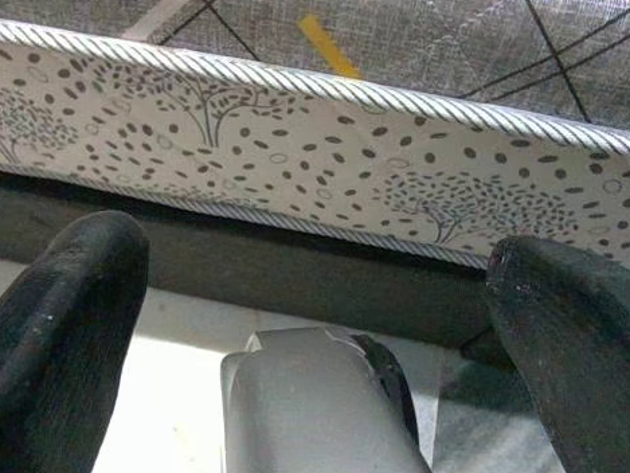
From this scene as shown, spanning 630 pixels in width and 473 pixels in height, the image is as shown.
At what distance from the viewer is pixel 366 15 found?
0.21m

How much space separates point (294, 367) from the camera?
0.21 meters

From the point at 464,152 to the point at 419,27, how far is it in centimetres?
6.5

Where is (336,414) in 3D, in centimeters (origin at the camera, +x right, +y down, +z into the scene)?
(0.7, 5.8, 17.9)

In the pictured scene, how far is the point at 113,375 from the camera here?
0.08 meters

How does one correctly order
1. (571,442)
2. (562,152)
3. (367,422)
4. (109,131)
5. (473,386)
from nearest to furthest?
(571,442) → (367,422) → (562,152) → (109,131) → (473,386)

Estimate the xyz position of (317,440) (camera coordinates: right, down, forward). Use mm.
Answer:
(1, 62, 167)

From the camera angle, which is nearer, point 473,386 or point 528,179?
point 528,179

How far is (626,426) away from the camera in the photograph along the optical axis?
0.07m

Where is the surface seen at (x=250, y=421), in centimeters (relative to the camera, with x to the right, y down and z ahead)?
(-2.1, 6.1, 18.1)

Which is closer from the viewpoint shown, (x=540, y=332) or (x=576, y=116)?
(x=540, y=332)

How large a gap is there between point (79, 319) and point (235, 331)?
469 millimetres

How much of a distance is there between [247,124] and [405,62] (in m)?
0.08

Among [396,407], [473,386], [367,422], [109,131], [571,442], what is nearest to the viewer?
[571,442]

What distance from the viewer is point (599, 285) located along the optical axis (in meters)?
0.07

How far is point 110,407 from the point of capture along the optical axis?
8.5 centimetres

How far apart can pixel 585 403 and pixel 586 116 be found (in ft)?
0.58

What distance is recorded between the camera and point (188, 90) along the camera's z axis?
0.818 ft

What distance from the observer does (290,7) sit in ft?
0.70

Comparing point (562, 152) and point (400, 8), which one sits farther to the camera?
point (562, 152)

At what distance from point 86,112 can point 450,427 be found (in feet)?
1.36

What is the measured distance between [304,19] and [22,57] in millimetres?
139

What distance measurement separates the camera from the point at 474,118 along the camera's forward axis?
22.6cm
